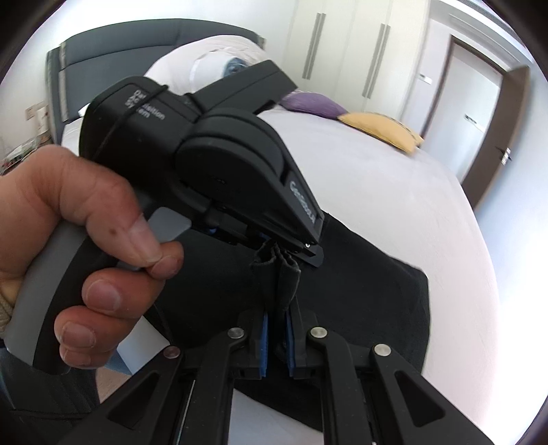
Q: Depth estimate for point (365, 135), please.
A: 0.91 meters
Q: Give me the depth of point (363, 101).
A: 2.11 meters
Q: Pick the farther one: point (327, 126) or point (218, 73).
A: point (327, 126)
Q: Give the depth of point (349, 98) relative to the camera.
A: 2.16 meters
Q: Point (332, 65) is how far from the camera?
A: 1.93 meters
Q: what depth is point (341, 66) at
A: 1.90 meters
